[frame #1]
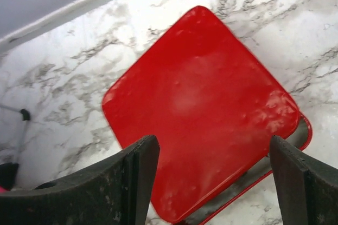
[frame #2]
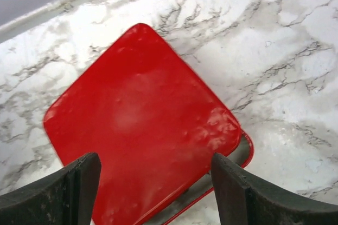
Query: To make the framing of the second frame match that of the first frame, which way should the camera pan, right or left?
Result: left
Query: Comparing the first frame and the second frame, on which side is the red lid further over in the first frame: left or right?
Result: right
